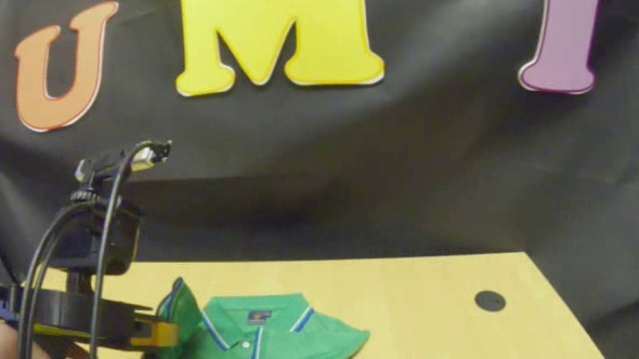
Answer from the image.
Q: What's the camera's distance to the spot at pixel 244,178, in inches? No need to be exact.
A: 24
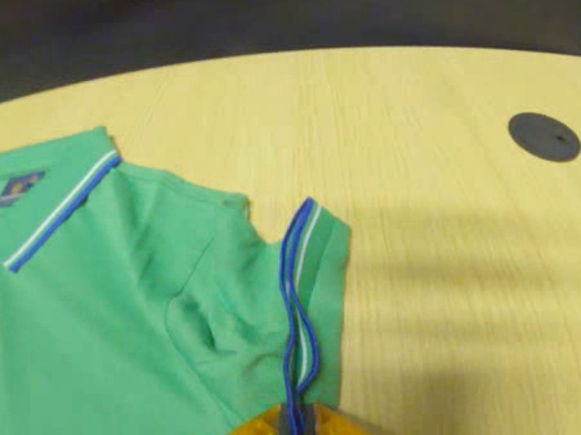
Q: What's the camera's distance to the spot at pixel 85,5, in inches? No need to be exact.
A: 13
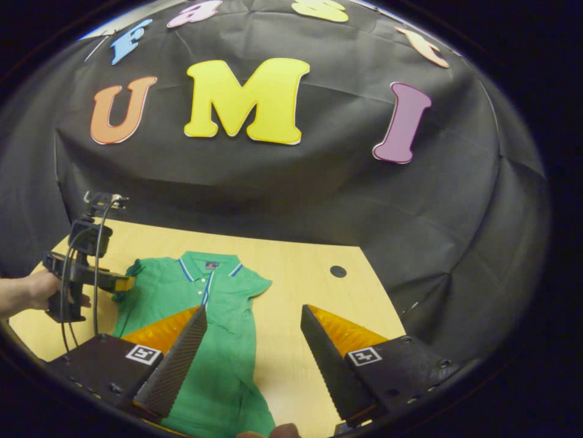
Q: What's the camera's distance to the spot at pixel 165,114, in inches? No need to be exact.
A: 16
